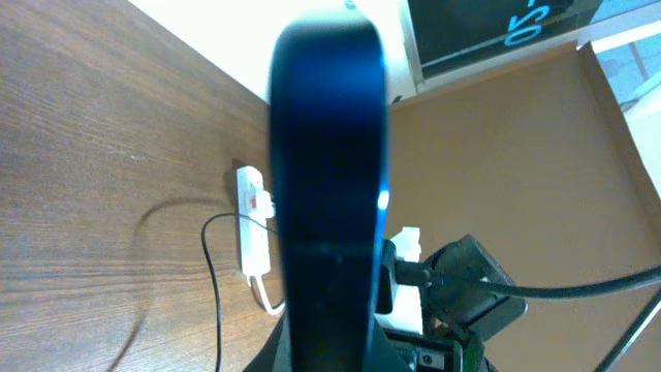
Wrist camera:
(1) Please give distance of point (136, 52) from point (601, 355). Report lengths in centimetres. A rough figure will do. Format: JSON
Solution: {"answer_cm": 102}
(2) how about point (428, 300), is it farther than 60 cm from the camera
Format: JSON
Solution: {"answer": false}
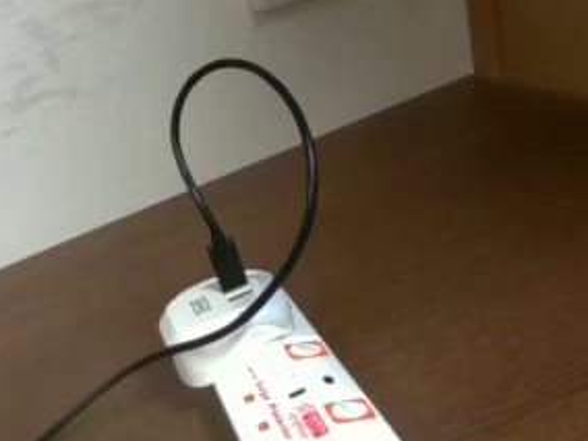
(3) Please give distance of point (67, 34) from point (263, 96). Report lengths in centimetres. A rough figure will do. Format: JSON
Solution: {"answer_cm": 19}
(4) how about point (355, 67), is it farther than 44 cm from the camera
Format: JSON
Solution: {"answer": true}
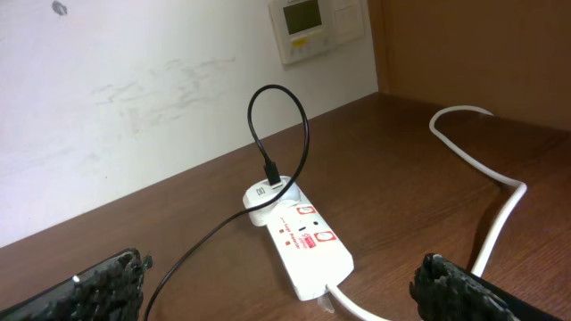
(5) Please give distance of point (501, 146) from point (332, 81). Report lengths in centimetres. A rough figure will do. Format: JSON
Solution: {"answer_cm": 38}
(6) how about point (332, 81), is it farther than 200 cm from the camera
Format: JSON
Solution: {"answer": false}
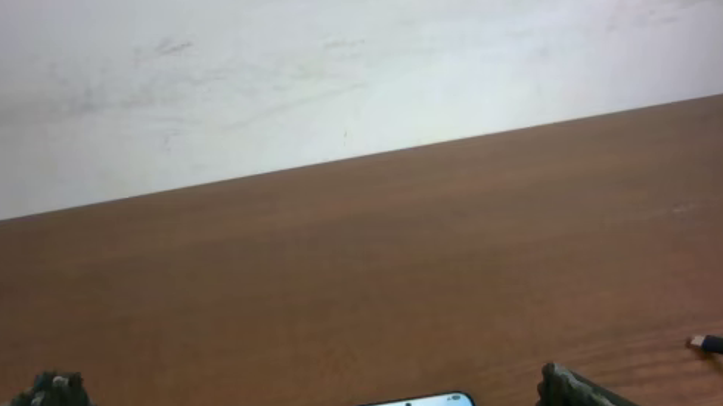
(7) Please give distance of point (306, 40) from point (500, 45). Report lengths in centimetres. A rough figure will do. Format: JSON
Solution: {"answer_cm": 24}
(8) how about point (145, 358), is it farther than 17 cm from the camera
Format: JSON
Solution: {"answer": true}
